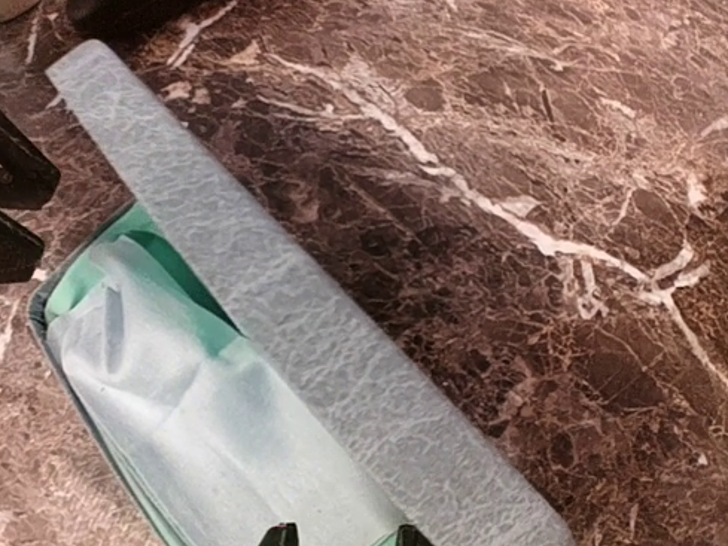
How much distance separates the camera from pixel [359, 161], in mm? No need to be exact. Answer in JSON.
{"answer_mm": 187}
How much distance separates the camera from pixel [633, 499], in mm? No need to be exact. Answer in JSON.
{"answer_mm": 135}
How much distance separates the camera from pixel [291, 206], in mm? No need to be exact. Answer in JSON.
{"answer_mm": 184}
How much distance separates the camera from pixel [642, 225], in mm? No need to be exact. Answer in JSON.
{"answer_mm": 167}
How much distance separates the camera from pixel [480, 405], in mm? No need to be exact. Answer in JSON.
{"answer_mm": 152}
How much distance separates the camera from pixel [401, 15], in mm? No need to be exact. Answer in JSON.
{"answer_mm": 215}
